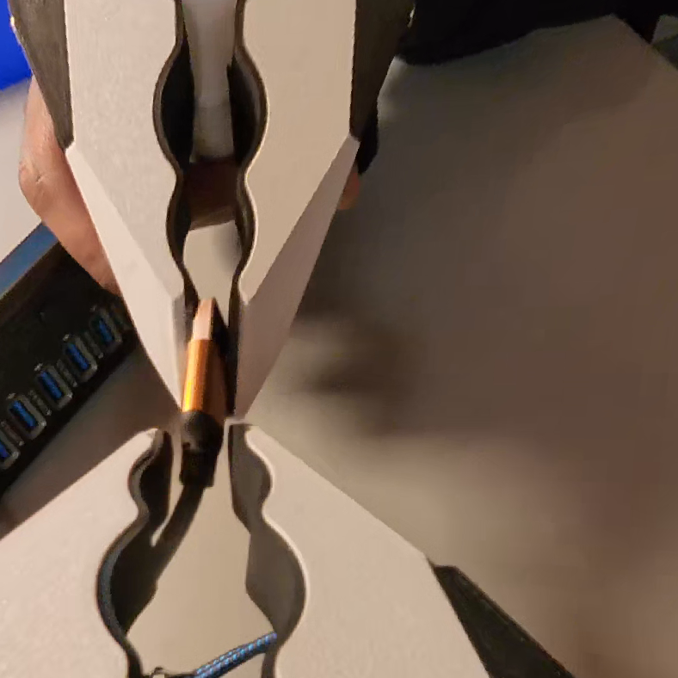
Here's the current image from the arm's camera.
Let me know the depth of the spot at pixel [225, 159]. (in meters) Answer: It's roughly 0.215 meters from the lens.
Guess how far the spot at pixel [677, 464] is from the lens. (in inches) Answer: About 8.1 inches from the camera.
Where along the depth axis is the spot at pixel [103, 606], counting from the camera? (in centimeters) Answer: Approximately 8.0 centimeters.
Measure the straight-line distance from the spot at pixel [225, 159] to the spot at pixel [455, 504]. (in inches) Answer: I get 4.7 inches.
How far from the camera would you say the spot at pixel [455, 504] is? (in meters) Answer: It's roughly 0.202 meters from the lens.
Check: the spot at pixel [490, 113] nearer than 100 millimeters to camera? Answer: no
